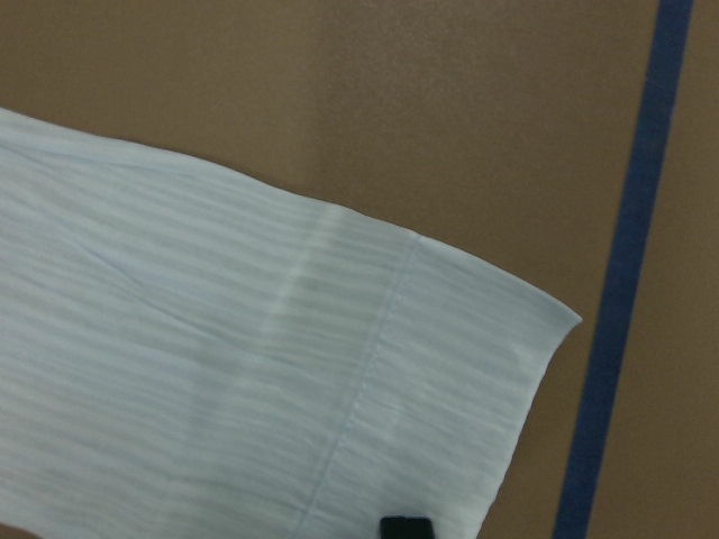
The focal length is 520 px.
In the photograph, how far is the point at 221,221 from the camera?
0.153 metres

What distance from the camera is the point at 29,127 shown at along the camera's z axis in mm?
152

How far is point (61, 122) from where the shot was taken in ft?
0.501

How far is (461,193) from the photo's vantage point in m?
0.154

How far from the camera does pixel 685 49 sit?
0.506ft

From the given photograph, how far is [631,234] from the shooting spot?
0.507 ft

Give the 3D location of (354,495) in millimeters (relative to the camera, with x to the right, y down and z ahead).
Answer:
(-2, 67, 153)

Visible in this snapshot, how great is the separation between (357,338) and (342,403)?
0.020 metres

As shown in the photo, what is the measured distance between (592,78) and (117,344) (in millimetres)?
161

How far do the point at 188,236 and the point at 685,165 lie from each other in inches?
5.88

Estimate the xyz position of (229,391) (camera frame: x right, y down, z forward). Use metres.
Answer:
(-0.039, 0.036, 0.153)

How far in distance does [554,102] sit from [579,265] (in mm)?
49

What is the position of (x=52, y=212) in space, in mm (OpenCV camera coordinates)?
(-91, -16, 153)

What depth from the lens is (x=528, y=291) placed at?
0.504 feet

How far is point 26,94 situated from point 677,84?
0.193 m

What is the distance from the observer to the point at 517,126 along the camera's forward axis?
154 millimetres

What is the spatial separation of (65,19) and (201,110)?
0.048 m

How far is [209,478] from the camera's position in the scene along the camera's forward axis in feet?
0.504
